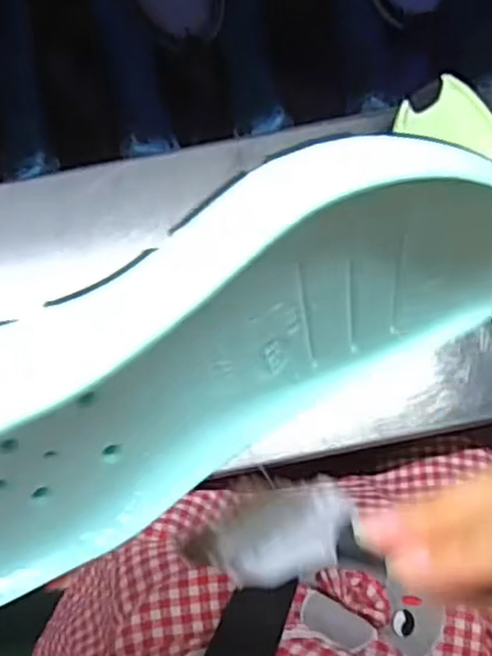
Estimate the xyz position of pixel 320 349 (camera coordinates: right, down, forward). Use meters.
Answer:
(0.025, 0.008, 0.245)

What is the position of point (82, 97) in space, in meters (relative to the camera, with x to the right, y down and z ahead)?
(-0.150, -0.206, 0.666)

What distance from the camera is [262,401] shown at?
23.5cm

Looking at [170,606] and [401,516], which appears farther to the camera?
[170,606]

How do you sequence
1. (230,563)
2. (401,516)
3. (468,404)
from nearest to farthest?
(401,516) < (230,563) < (468,404)

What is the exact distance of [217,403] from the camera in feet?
0.734

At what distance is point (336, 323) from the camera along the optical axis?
0.242 metres

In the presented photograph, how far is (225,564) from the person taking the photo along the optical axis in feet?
0.716

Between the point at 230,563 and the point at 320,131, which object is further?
the point at 320,131

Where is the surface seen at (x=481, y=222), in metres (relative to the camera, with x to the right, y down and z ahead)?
(0.073, -0.031, 0.229)

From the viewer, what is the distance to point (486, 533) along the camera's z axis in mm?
179

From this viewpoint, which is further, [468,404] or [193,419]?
[468,404]

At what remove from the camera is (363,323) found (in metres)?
0.248

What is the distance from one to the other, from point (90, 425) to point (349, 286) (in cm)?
9.4

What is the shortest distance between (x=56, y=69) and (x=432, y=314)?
51.8 cm

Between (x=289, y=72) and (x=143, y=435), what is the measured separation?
1.993 feet

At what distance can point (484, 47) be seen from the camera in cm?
64.9

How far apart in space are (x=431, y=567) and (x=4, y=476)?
117 millimetres

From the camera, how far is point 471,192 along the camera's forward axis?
0.715ft

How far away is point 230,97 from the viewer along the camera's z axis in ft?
1.992

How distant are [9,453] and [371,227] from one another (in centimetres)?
12.2

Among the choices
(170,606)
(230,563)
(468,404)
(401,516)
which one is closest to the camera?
(401,516)

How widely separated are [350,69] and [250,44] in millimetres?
108
